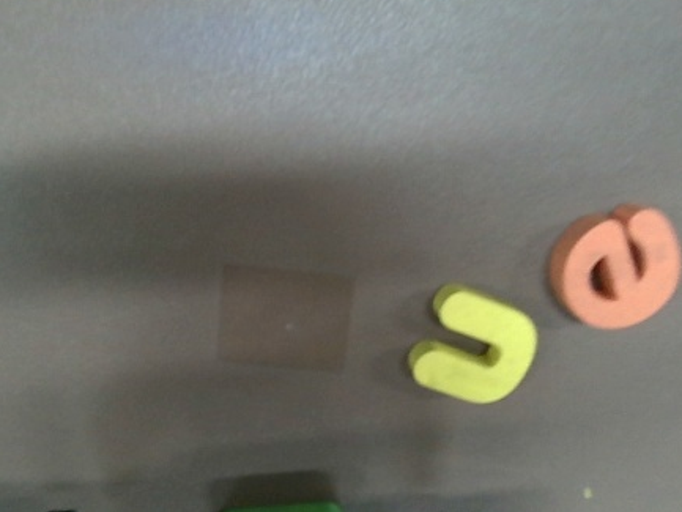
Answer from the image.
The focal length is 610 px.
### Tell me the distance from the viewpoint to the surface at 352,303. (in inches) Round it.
6 inches

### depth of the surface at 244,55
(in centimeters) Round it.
13 centimeters

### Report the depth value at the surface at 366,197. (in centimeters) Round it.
14 centimeters

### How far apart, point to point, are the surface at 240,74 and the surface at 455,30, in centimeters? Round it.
4 centimeters

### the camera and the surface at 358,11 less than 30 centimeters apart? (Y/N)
Y

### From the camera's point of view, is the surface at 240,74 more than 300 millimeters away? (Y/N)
N

